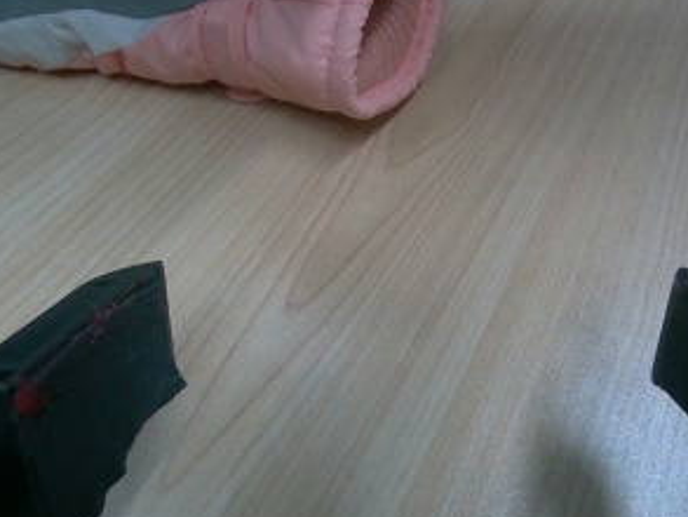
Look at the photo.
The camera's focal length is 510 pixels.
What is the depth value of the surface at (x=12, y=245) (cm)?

15.6 centimetres.

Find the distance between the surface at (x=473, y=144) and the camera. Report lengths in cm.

16.6 centimetres or so.

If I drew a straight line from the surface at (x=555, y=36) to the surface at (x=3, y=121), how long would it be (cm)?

About 21.4 centimetres, straight-line.

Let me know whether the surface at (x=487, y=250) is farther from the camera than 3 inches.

yes

